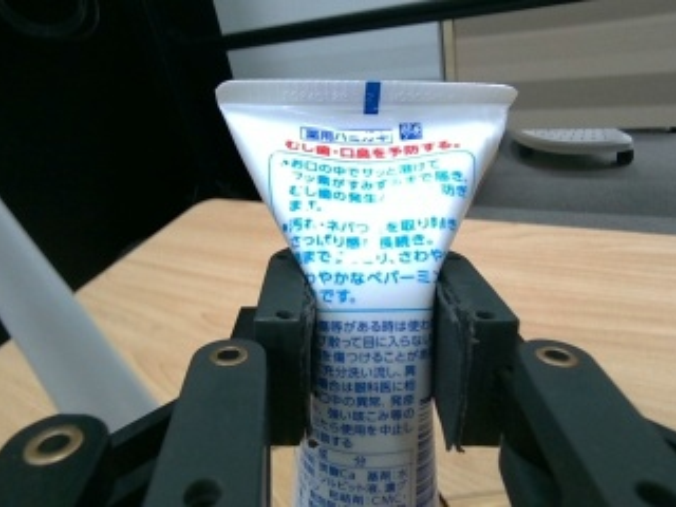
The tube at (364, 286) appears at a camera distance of 3.5 inches.
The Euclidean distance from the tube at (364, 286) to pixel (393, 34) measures 51.1 inches.
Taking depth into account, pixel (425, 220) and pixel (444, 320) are 0.8 inches apart.
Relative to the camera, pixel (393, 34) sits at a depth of 48.6 inches.
